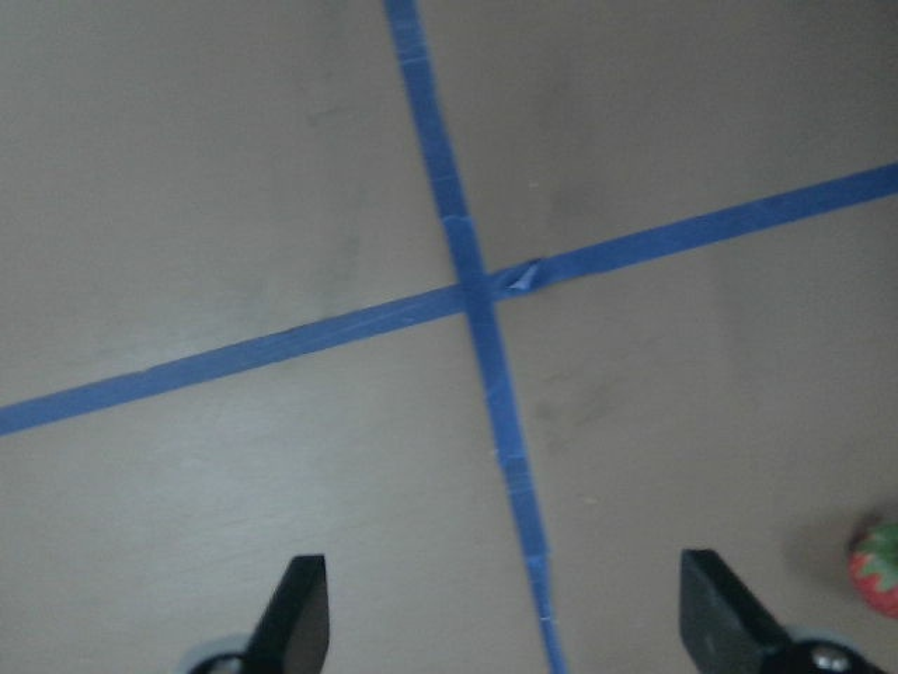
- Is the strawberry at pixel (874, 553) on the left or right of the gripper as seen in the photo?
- right
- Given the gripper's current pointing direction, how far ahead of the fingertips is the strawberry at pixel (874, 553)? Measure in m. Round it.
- 0.06 m
